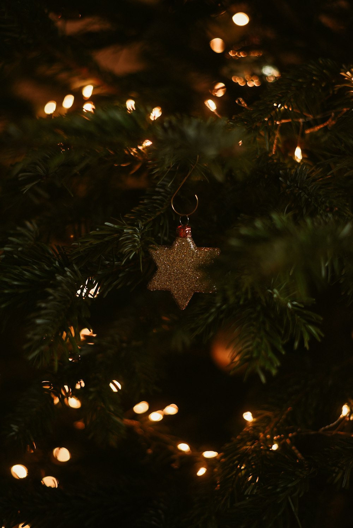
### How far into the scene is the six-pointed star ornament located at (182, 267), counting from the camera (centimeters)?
34.9 cm

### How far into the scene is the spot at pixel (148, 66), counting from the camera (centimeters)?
48.9 cm

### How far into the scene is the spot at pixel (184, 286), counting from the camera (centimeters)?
35.4 cm

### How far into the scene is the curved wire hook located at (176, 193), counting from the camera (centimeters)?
37.2 cm

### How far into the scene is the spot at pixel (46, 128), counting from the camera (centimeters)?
30.1 cm

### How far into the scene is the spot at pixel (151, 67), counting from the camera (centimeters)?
48.5 cm

